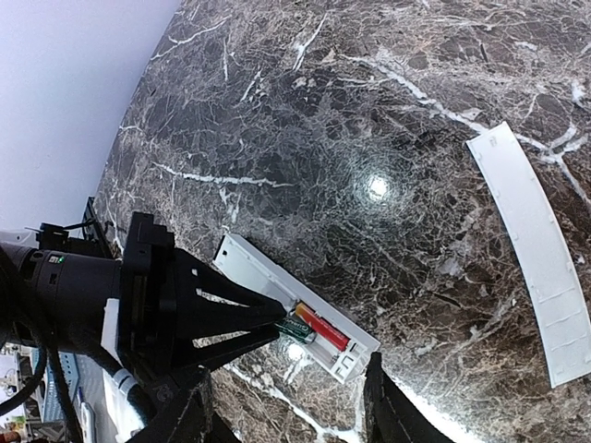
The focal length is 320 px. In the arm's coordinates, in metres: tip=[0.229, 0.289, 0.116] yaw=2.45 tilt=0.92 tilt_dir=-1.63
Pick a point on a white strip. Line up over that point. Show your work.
White strip: pixel (526, 211)
Going straight down, the gripper lands at: (397, 341)
Error right in the image ≈ 0.084 m
Error up in the image ≈ 0.066 m
Image right, in the arm's axes = (cos(yaw), sin(yaw)) = (cos(2.45), sin(2.45)) = (-0.770, 0.638)
Image up, in the arm's axes = (-sin(yaw), cos(yaw)) = (-0.638, -0.770)
Move = error right × image right + error up × image up = 0.084 × (-0.770, 0.638) + 0.066 × (-0.638, -0.770) = (-0.107, 0.003) m
Goal = tip + move = (0.229, 0.289) + (-0.107, 0.003) = (0.122, 0.292) m
Distance to move = √((-0.107)² + 0.003²) = 0.107 m
Already lined up (within 0.02 m)? 0.107 ≥ 0.02, so no
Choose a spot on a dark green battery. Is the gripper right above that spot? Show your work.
Dark green battery: pixel (292, 325)
Going straight down, the gripper lands at: (397, 341)
Error right in the image ≈ -0.061 m
Error up in the image ≈ 0.011 m
Image right, in the arm's axes = (cos(yaw), sin(yaw)) = (cos(2.45), sin(2.45)) = (-0.770, 0.638)
Image up, in the arm's axes = (-sin(yaw), cos(yaw)) = (-0.638, -0.770)
Move = error right × image right + error up × image up = -0.061 × (-0.770, 0.638) + 0.011 × (-0.638, -0.770) = (0.040, -0.047) m
Goal = tip + move = (0.229, 0.289) + (0.040, -0.047) = (0.269, 0.242) m
Distance to move = √(0.040² + (-0.047)²) = 0.062 m
Lined up (within 0.02 m)? 0.062 ≥ 0.02, so no
